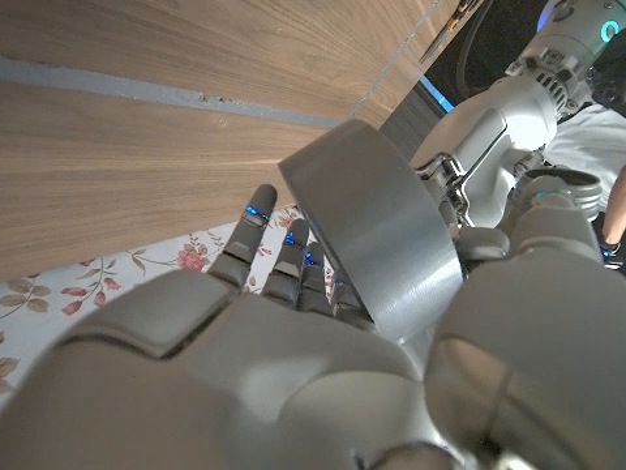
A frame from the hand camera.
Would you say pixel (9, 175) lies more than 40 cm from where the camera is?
No.

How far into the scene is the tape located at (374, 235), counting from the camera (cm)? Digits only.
11.4

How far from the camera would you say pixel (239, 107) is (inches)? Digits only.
16.2

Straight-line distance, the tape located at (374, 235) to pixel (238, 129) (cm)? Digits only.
38.2

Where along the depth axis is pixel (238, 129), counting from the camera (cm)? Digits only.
44.3

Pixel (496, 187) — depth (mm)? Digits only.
212

